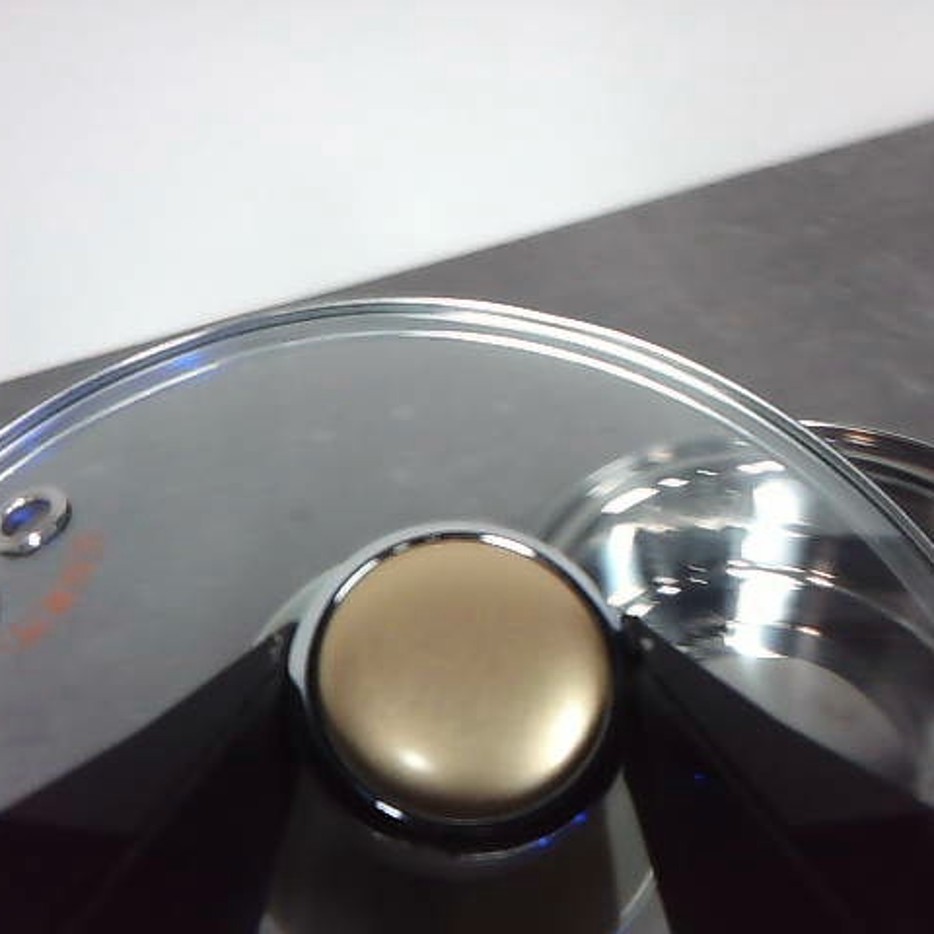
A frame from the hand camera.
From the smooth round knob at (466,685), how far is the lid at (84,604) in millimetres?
104
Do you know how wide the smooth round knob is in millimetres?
36
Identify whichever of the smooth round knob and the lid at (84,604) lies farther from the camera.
lid
